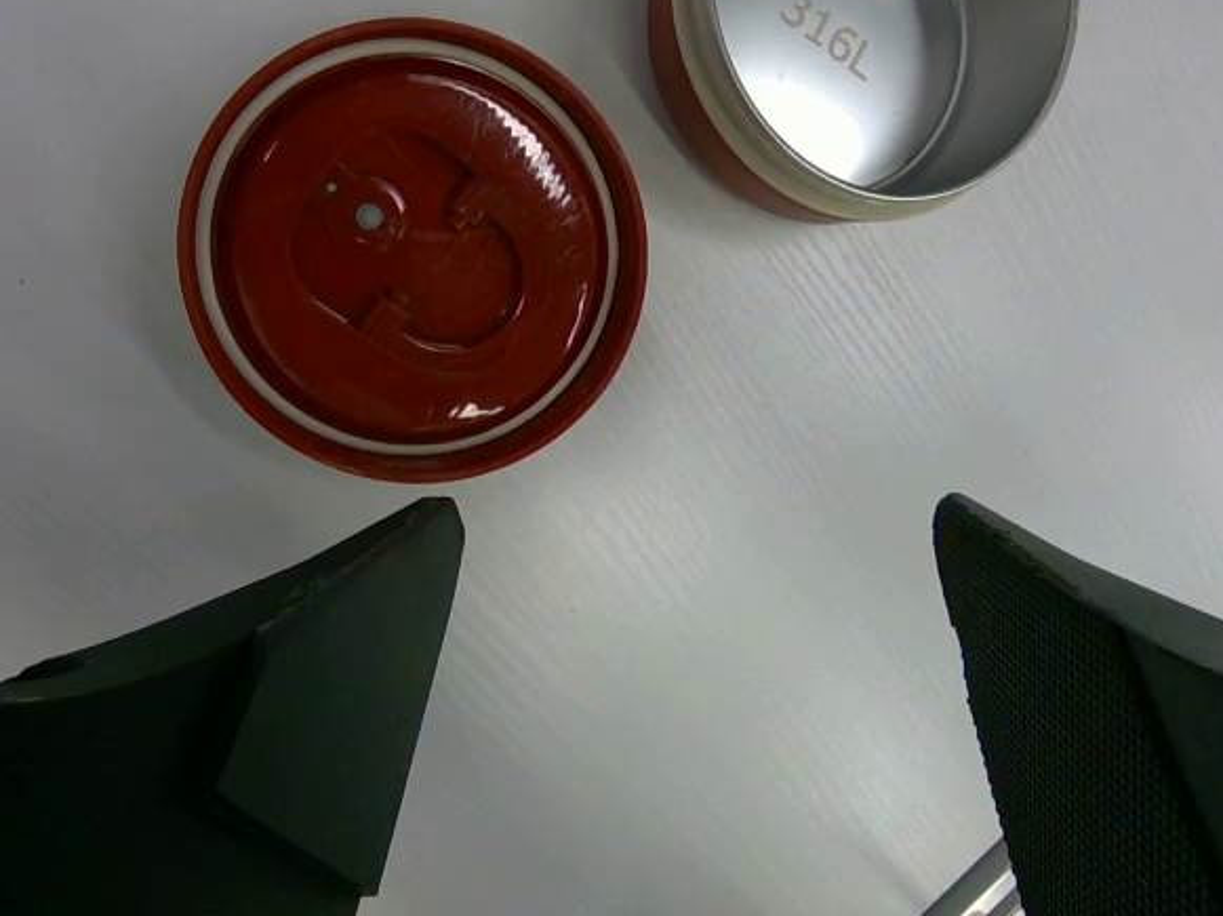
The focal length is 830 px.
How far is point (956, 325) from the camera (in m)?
0.291
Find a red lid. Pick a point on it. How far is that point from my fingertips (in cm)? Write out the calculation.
Where the fingertips would meet: pixel (689, 518), depth: about 14.9 cm
Red lid: pixel (413, 226), depth: about 21.5 cm
Ahead = object depth - fingertip depth = 21.5 - 14.9 = 6.6 cm
Right of the fingertips: about -7.2 cm
Down from the fingertips: about -6.8 cm
Straight-line distance = sqrt(ahead^2 + right^2 + down^2) = sqrt(6.6^2 + (-7.2)^2 + (-6.8)^2) = 11.9 cm
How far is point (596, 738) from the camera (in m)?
0.272
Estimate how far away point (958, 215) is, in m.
0.285
